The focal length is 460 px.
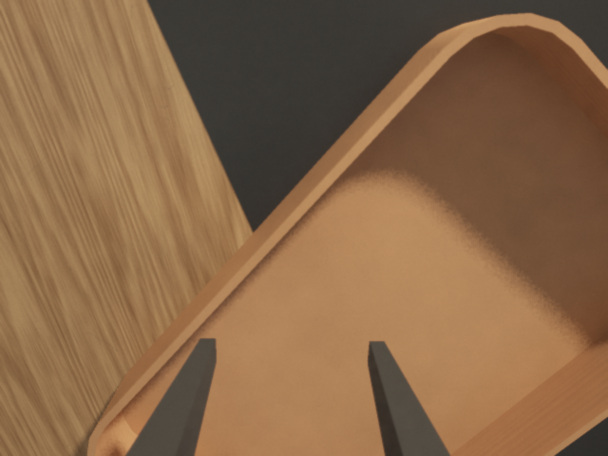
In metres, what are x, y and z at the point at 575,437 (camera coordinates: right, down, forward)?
(0.120, 0.093, 0.204)

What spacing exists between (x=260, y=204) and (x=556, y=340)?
0.158 meters

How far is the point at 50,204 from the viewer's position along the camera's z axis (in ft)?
0.669

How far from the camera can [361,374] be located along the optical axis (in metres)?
0.231

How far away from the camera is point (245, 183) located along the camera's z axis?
0.658 ft

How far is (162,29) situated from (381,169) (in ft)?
0.340

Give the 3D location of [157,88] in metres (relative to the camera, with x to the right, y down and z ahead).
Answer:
(-0.060, -0.057, 0.187)

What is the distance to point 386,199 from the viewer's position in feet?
0.657

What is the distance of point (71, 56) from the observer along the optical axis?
18.3 cm

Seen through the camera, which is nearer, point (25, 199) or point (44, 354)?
point (25, 199)

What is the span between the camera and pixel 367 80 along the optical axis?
0.611ft

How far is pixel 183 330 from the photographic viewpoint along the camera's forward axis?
0.610 ft

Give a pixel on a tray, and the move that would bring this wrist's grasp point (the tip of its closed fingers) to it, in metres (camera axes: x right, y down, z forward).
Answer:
(419, 268), offset (0.057, -0.024, 0.050)

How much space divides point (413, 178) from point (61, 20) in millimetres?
154

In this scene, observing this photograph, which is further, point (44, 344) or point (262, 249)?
point (44, 344)

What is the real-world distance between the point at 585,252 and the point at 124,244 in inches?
8.25

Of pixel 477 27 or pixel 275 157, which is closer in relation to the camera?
pixel 477 27

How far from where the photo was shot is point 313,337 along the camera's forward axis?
224mm
